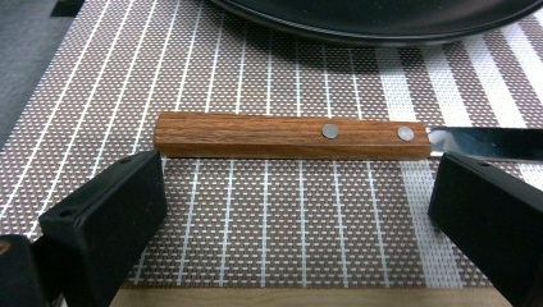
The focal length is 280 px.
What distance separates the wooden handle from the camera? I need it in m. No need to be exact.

0.10 metres.

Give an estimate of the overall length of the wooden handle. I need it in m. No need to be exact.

0.10 metres.

